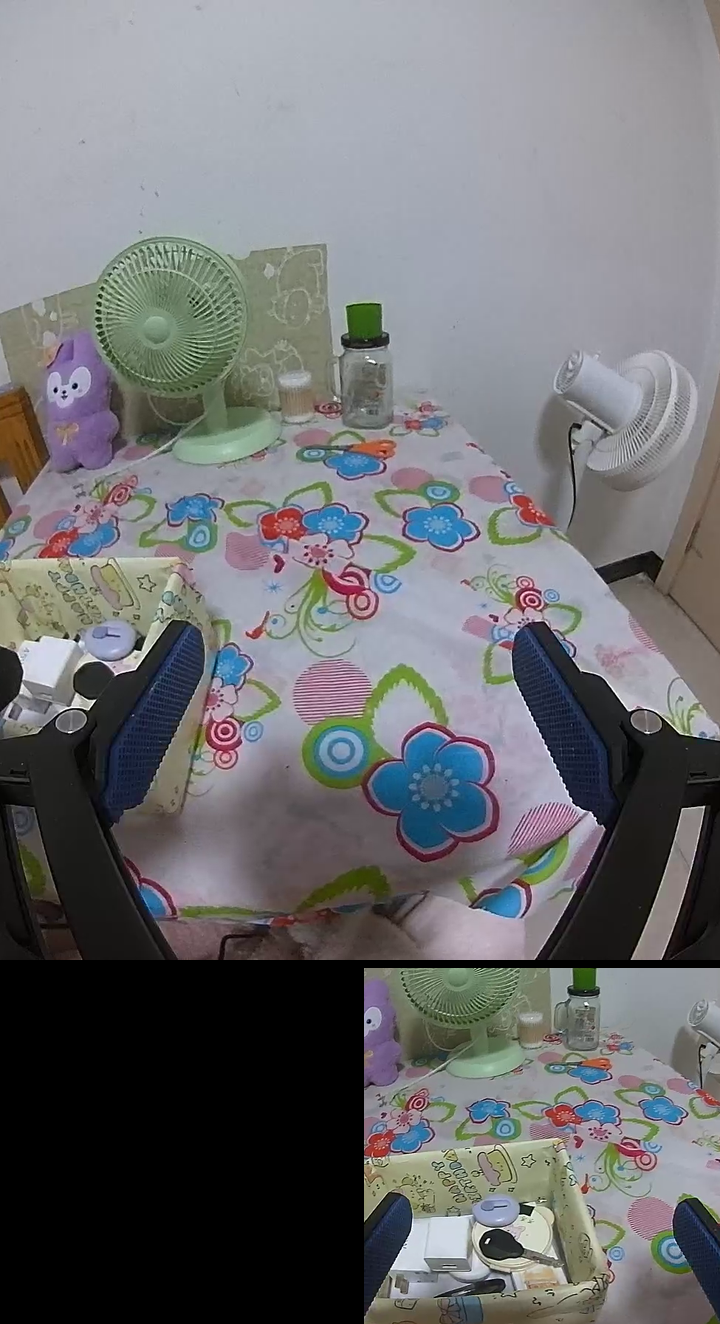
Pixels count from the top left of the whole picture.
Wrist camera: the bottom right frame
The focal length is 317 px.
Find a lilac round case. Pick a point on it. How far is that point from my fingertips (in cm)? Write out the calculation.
Where the fingertips would meet: pixel (539, 1188), depth ≈ 13.1 cm
Lilac round case: pixel (499, 1206), depth ≈ 28.6 cm
Forward = object depth - fingertip depth = 28.6 - 13.1 = 15.5 cm
Right of the fingertips ≈ -3.8 cm
Down from the fingertips ≈ 6.0 cm
Distance = sqrt(forward^2 + right^2 + down^2) = sqrt(15.5^2 + (-3.8)^2 + 6.0^2) = 17.0 cm
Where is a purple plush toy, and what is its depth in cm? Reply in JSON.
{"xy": [369, 1033], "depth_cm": 55.3}
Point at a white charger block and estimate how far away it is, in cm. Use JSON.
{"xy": [447, 1242], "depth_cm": 24.5}
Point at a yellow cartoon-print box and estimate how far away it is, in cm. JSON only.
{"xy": [486, 1306], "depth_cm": 16.0}
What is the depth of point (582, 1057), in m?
0.671
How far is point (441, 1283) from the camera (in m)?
0.250
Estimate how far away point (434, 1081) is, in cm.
60.1
